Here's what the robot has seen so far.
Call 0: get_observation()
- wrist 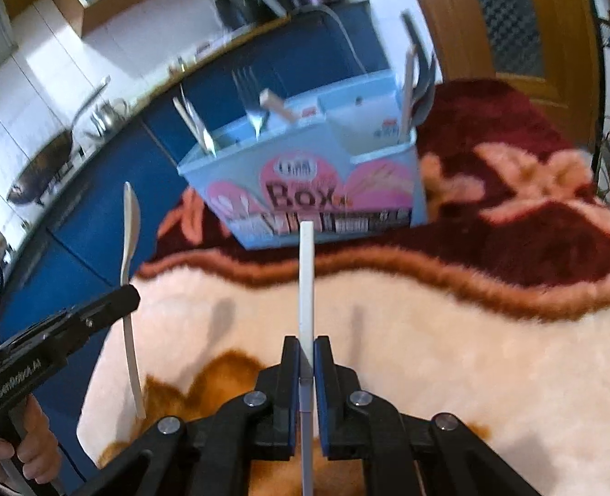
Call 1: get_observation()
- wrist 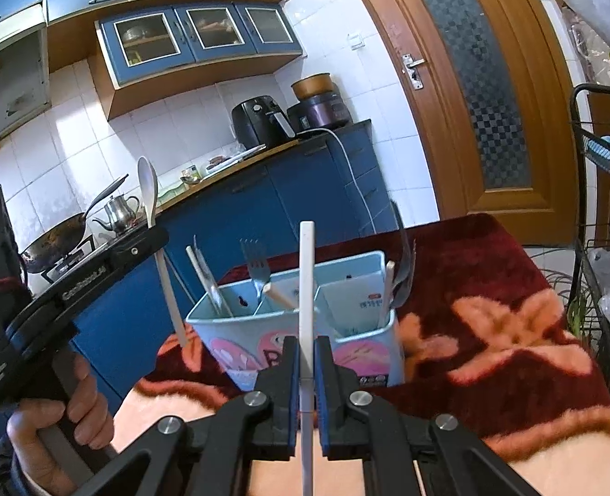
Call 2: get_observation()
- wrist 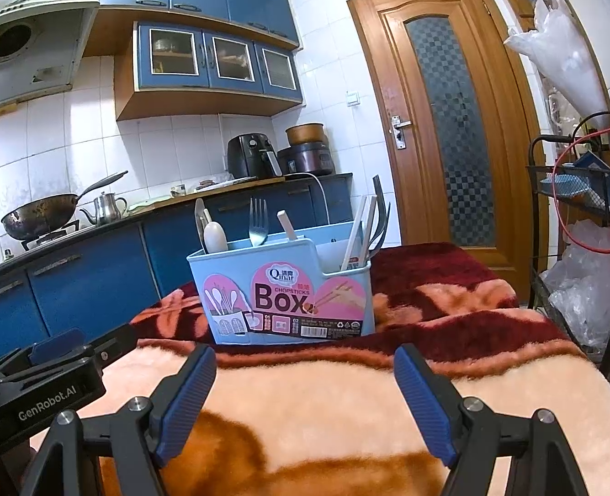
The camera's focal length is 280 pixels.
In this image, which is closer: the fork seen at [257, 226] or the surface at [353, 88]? the fork seen at [257, 226]
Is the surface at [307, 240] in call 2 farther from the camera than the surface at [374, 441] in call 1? yes
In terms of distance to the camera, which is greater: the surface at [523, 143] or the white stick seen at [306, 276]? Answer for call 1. the surface at [523, 143]
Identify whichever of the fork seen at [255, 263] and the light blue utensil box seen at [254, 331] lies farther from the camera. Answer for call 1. the fork
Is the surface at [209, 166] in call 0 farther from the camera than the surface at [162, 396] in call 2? yes
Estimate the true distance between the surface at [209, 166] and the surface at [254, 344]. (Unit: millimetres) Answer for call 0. 143 mm
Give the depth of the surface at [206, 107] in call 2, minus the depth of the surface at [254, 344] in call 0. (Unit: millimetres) 1140 mm
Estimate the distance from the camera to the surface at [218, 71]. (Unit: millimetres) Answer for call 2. 1153 mm
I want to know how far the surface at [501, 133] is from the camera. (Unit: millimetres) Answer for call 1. 970 mm
